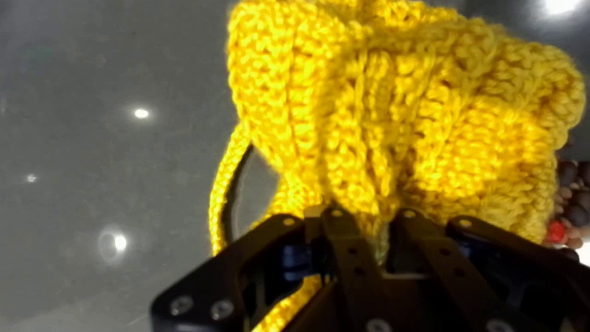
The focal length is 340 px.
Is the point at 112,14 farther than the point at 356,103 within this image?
Yes

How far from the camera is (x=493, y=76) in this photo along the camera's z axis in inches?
5.03

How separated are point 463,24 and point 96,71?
242 mm

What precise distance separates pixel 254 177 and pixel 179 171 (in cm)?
5.7

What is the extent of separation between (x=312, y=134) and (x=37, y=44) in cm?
27.5

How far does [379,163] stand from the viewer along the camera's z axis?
123 millimetres

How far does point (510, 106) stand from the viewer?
12.8cm

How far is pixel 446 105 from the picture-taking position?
0.127 meters

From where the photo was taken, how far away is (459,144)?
13.2 centimetres

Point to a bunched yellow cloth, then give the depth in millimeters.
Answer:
(392, 115), 125 millimeters

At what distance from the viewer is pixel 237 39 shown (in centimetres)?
12.6

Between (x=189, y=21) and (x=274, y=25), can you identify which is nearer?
(x=274, y=25)

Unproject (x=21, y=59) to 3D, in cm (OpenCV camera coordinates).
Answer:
(-22.6, -8.8, 27.9)

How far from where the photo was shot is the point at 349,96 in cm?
12.0

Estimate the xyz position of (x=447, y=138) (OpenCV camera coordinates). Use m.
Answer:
(0.059, -0.011, 0.130)

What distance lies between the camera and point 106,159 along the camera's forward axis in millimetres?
247

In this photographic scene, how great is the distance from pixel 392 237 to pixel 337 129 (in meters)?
0.046

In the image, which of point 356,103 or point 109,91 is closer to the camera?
point 356,103
